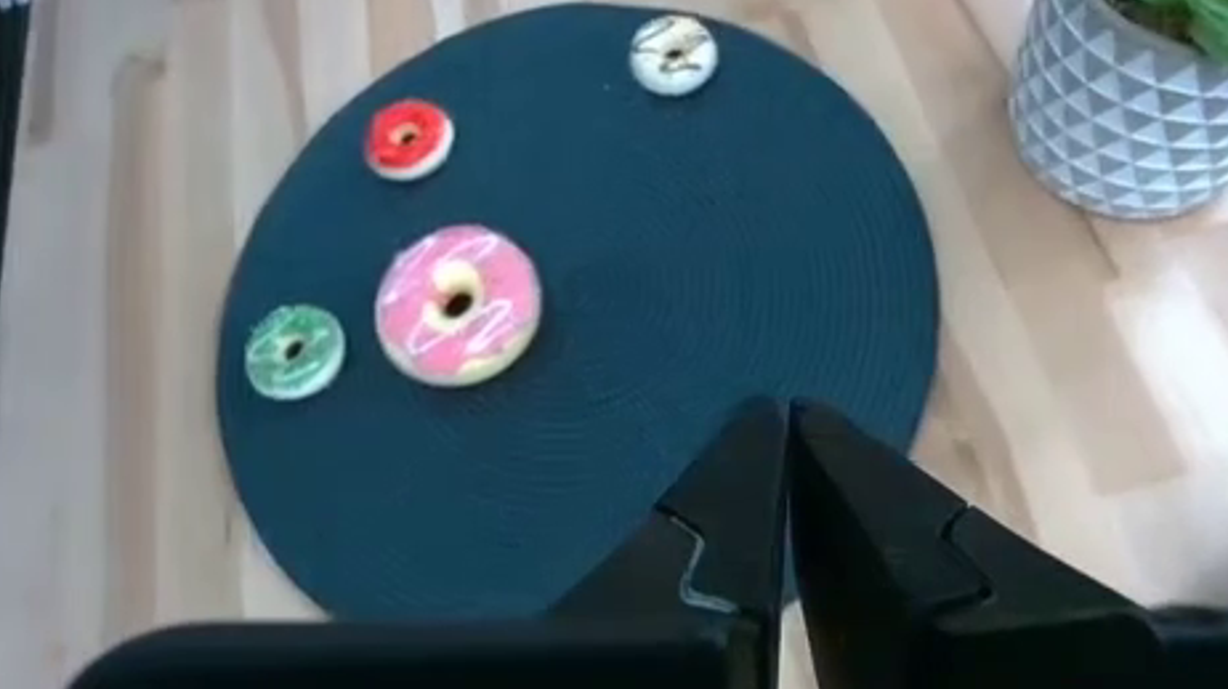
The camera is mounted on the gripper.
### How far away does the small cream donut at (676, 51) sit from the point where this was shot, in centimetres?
49.1

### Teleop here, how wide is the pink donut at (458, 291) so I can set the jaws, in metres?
0.082

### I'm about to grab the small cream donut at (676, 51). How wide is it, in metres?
0.049

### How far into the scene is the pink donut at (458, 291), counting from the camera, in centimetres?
44.1

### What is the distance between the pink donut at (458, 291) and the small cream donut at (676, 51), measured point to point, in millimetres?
181

